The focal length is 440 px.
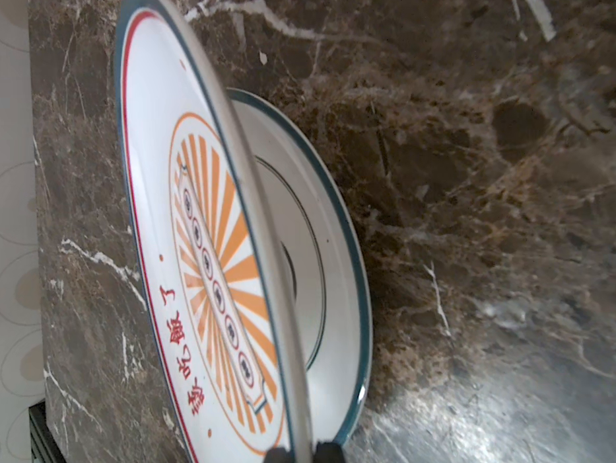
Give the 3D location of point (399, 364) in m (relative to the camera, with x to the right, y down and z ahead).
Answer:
(0.037, 0.050, 0.180)

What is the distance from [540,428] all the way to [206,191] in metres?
0.128

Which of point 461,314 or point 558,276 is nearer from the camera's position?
point 558,276

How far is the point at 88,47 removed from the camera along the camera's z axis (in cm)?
34.2

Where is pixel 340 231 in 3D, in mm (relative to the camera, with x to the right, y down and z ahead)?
(13, 0, 176)

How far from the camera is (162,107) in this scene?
0.151 metres

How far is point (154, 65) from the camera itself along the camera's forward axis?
14.3 cm

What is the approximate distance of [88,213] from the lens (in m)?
0.389

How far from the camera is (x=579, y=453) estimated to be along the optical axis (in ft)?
0.452

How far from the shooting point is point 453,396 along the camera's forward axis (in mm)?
165

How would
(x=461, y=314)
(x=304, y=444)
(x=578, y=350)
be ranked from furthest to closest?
(x=461, y=314)
(x=578, y=350)
(x=304, y=444)

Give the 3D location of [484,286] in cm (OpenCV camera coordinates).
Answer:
(5.9, 1.7, 15.1)

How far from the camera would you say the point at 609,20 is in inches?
4.56

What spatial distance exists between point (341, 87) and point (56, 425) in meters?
0.583

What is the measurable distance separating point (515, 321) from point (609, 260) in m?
0.033

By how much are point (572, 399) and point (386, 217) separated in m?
0.082

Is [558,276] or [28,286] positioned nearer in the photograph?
[558,276]

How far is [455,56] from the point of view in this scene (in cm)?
14.5

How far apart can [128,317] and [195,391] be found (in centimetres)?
20.1

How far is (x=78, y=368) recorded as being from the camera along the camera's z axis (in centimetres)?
47.1

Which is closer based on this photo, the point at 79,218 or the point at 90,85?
the point at 90,85

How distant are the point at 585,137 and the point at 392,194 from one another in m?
0.066

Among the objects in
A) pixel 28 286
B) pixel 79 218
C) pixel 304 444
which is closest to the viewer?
pixel 304 444
